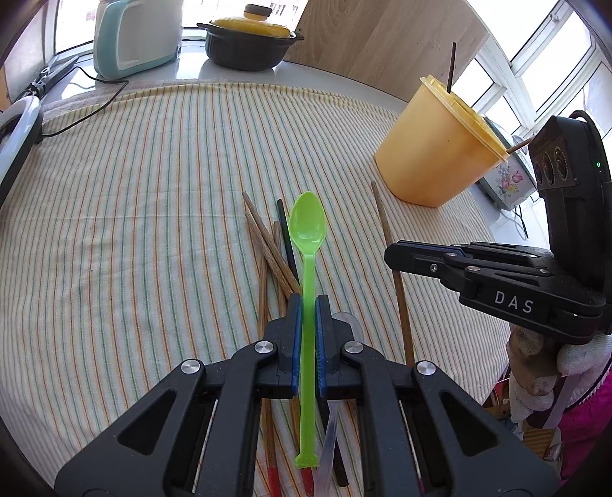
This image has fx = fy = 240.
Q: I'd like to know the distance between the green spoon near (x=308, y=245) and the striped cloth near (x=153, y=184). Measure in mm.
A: 141 millimeters or so.
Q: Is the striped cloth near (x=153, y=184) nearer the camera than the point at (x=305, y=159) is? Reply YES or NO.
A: YES.
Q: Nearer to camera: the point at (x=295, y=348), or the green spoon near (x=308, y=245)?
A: The point at (x=295, y=348).
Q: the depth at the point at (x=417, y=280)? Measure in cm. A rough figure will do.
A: Its depth is about 23 centimeters.
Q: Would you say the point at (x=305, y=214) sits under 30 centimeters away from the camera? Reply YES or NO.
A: YES.
